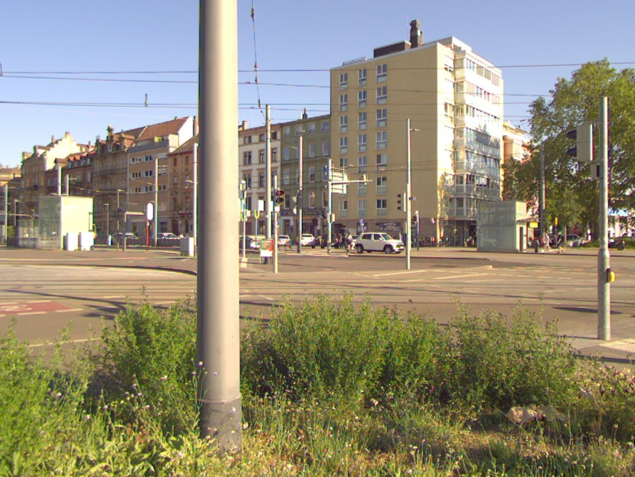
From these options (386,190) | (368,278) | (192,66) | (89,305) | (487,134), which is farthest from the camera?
(487,134)

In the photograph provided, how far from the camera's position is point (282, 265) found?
2330 centimetres

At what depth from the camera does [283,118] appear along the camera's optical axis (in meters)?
76.9

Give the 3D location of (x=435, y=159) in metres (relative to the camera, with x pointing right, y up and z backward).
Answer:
(13.75, 8.91, -63.83)

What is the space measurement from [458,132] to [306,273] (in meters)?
55.1

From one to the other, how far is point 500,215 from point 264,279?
35602 mm

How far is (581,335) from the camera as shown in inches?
327

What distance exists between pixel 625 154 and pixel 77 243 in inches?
2141

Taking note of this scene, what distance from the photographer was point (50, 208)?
4304cm

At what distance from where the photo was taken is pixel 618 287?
15.2 metres

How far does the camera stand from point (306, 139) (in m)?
75.7

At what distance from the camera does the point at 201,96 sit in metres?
3.51

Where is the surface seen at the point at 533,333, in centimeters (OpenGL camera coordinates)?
(328, -139, -848)

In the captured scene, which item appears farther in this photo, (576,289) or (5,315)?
(576,289)

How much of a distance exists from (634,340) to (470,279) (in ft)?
30.4

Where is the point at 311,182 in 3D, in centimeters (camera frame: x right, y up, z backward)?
(-87, 737, -7493)

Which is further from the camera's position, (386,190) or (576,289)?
(386,190)

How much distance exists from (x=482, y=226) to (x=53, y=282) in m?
40.1

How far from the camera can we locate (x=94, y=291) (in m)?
13.2

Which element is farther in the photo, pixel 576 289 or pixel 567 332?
pixel 576 289

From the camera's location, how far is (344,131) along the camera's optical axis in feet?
235

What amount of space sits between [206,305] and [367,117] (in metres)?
61.1

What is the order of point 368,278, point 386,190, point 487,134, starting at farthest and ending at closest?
point 487,134
point 386,190
point 368,278
